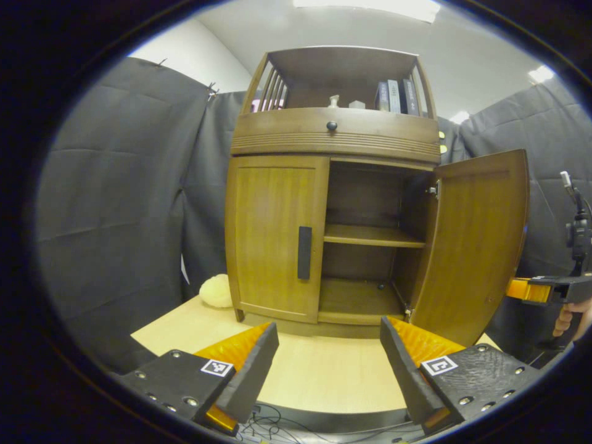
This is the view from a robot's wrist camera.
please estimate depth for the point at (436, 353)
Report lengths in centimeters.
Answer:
6.4 cm
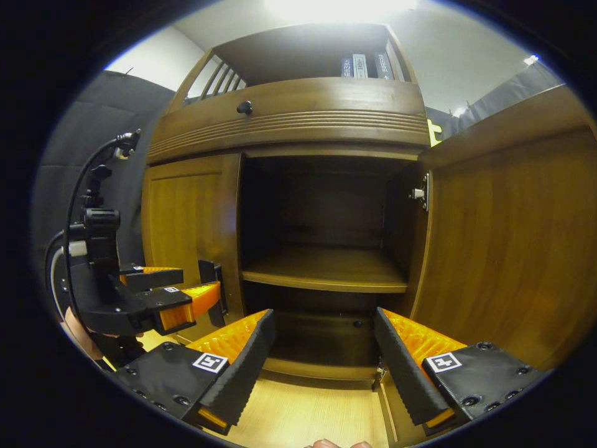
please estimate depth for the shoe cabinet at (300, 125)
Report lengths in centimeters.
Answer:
25.6 cm
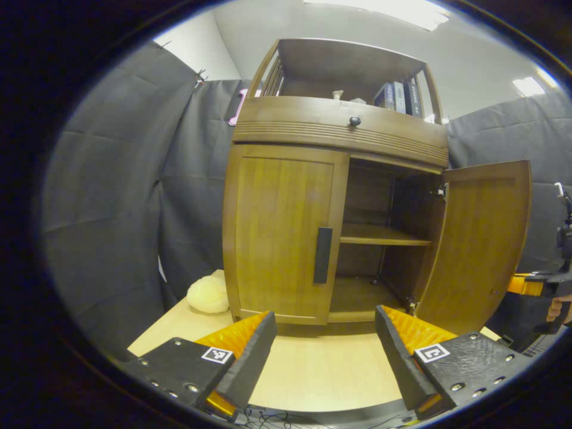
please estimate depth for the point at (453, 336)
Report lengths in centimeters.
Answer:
5.3 cm
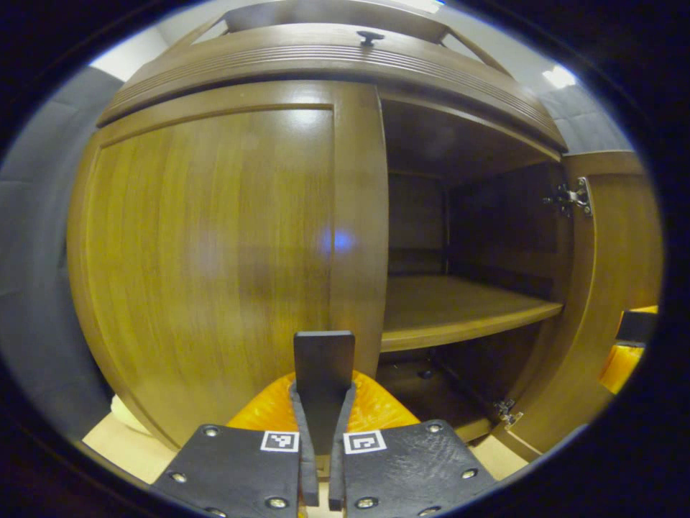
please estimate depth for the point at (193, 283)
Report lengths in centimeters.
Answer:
12.7 cm
